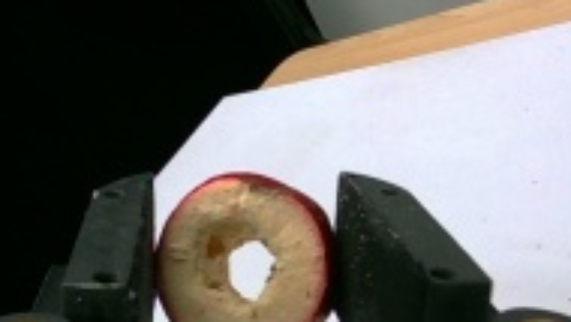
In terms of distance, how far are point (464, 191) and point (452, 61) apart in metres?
0.141

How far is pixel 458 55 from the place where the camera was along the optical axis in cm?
45.4

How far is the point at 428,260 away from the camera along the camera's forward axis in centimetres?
7.6

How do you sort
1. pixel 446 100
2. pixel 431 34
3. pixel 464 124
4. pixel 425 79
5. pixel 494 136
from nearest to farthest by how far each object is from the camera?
pixel 494 136 → pixel 464 124 → pixel 446 100 → pixel 425 79 → pixel 431 34

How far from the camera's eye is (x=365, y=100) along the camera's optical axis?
0.481 meters

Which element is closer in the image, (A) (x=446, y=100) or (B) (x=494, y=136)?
(B) (x=494, y=136)

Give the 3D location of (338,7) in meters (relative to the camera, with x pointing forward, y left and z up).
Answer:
(1.926, -0.143, 0.437)

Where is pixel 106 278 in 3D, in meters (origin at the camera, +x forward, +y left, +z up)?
(0.072, 0.020, -0.013)

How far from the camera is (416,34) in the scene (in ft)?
1.766

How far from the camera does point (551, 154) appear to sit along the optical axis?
0.327m

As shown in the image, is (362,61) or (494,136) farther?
(362,61)

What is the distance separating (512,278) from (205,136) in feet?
1.232

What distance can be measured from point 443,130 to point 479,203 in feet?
0.252

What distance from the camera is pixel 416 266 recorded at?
75 millimetres

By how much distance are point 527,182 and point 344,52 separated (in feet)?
0.978

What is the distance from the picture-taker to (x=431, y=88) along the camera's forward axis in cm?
44.0

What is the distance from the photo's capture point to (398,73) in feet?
1.588

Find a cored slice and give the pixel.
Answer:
[241, 263]
